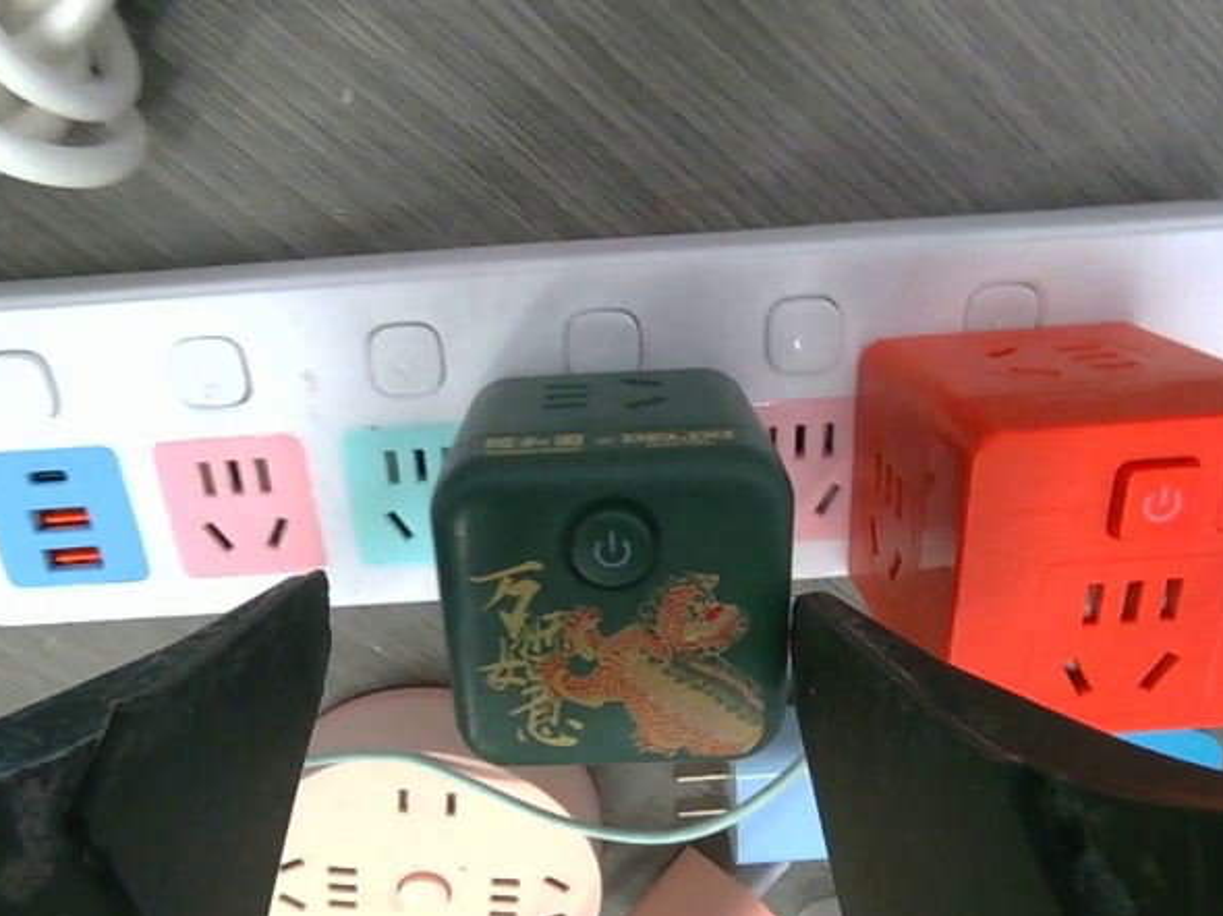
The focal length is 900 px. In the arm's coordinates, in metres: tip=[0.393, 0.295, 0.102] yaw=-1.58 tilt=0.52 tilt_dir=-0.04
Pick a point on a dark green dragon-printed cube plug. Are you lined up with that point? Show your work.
Dark green dragon-printed cube plug: at (614, 560)
Spot straight below the gripper: (556, 601)
Error right in the picture ≈ 0.010 m
Error up in the picture ≈ 0.010 m
Picture right, in the arm's axes = (cos(yaw), sin(yaw)) = (cos(-1.58), sin(-1.58)) = (-0.009, -1.000)
Picture up, in the arm's axes = (-sin(yaw), cos(yaw)) = (1.000, -0.009)
Move = error right × picture right + error up × picture up = 0.010 × (-0.009, -1.000) + 0.010 × (1.000, -0.009) = (0.010, -0.010) m
Target = tip + move = (0.393, 0.295) + (0.010, -0.010) = (0.403, 0.285) m
Distance to move = √(0.010² + (-0.010)²) = 0.014 m
Lined up (within 0.02 m)? 0.014 < 0.02, so yes
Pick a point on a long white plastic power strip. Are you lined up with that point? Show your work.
Long white plastic power strip: at (935, 260)
Spot straight below the gripper: (556, 601)
Error right in the picture ≈ 0.078 m
Error up in the picture ≈ 0.051 m
Picture right, in the arm's axes = (cos(yaw), sin(yaw)) = (cos(-1.58), sin(-1.58)) = (-0.009, -1.000)
Picture up, in the arm's axes = (-sin(yaw), cos(yaw)) = (1.000, -0.009)
Move = error right × picture right + error up × picture up = 0.078 × (-0.009, -1.000) + 0.051 × (1.000, -0.009) = (0.050, -0.078) m
Target = tip + move = (0.393, 0.295) + (0.050, -0.078) = (0.443, 0.217) m
Distance to move = √(0.050² + (-0.078)²) = 0.093 m
Lined up (within 0.02 m)? 0.093 ≥ 0.02, so no
